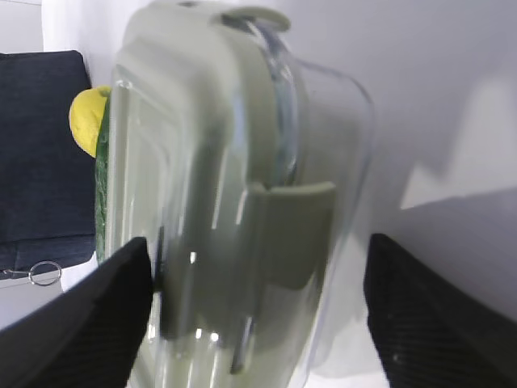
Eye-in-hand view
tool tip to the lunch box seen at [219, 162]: 4.6cm
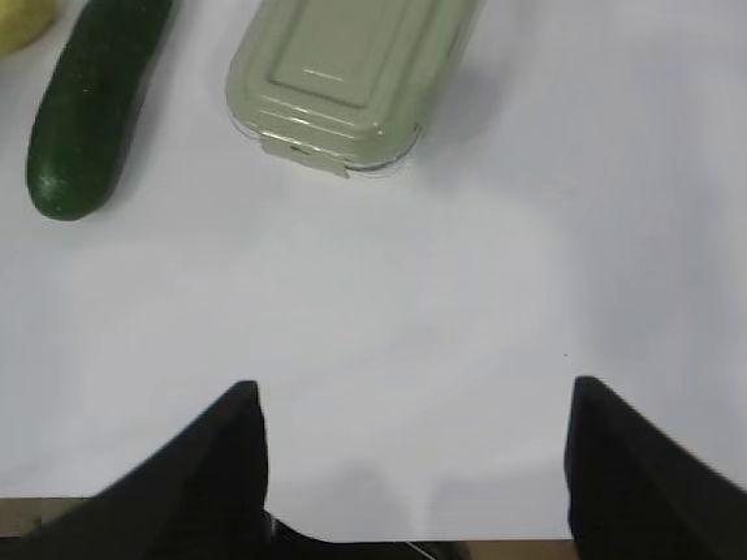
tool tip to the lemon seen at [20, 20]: 39.9cm
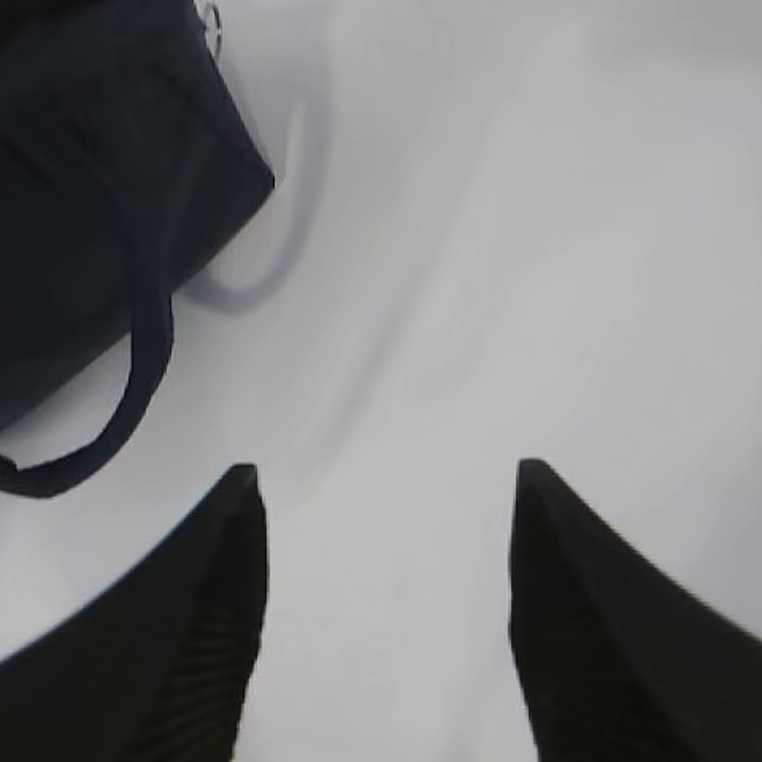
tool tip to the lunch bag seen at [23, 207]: 21.3cm
